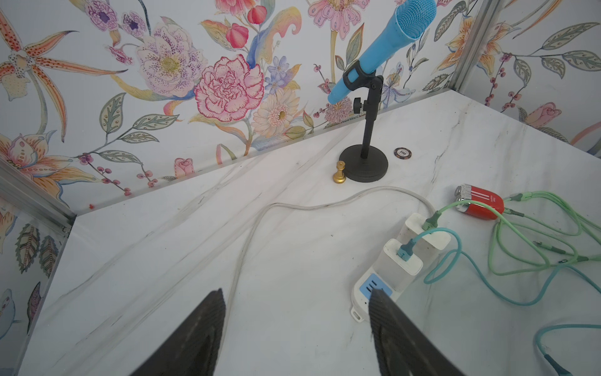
Operator: Distance from the jaw tips to the gold pawn at pixel [339, 176] along the approach axis?
Robot: 35.9 cm
Operator: sideways offset the gold pawn at pixel [339, 176] vs gripper
Robot: 9.1 cm right
Operator: Determine if the end effector, advanced 7.1 cm along its pointing direction, would still be short of the white power strip at pixel [391, 274].
Robot: Yes
Operator: Does reaching the white power strip at pixel [391, 274] mean moving the hand left or right?
Robot: Right
